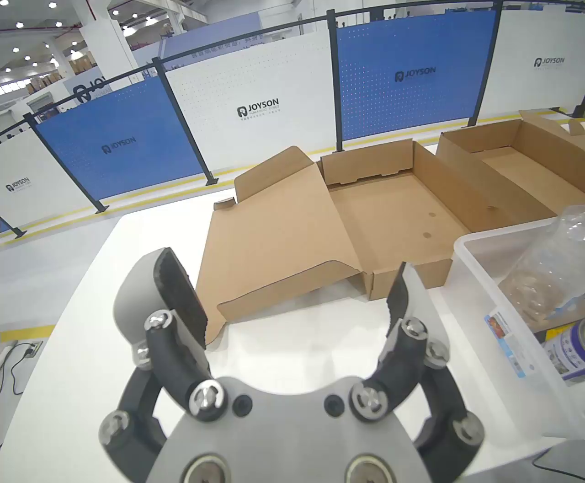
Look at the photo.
Prompt: Estimate depth: the spot at (106, 152).
a) 8.58 m b) 4.34 m c) 16.97 m d) 2.19 m
Response: d) 2.19 m

Prompt: Give me the range from the camera to the spot at (245, 266).
a) 0.37 m b) 0.70 m
Response: a) 0.37 m

Prompt: I'm trying to figure out if the spot at (261, 106) or the spot at (93, 211) is closer to the camera. Which?
a) the spot at (261, 106) b) the spot at (93, 211)
Response: a) the spot at (261, 106)

Prompt: depth of the spot at (460, 292)
a) 0.67 m b) 0.25 m c) 0.41 m
Response: b) 0.25 m

